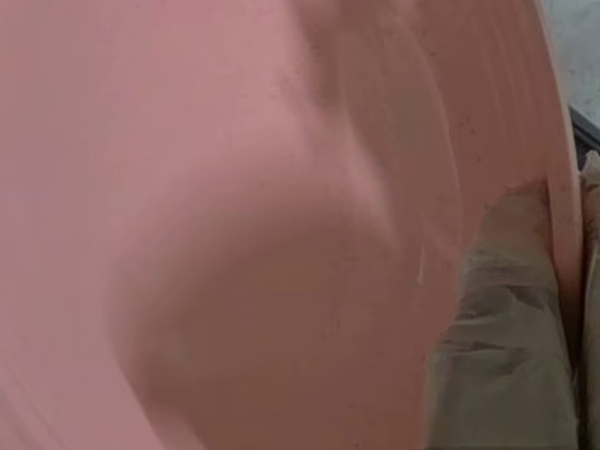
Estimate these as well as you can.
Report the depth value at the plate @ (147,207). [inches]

approximately 8.4 inches

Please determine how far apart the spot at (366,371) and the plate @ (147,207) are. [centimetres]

approximately 6.6 centimetres

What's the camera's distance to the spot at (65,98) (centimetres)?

approximately 21.6 centimetres

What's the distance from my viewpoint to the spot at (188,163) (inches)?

approximately 8.1 inches

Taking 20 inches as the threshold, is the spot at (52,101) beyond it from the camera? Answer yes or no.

no

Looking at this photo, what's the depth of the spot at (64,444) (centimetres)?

approximately 22.2 centimetres

